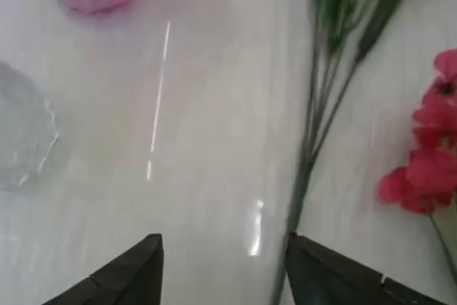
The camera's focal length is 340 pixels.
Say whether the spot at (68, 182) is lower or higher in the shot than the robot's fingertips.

Higher

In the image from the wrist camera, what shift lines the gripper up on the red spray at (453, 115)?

11.9 cm right and 3.4 cm up

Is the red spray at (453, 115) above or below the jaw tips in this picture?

Above

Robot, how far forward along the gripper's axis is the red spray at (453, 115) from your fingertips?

Around 7.4 cm

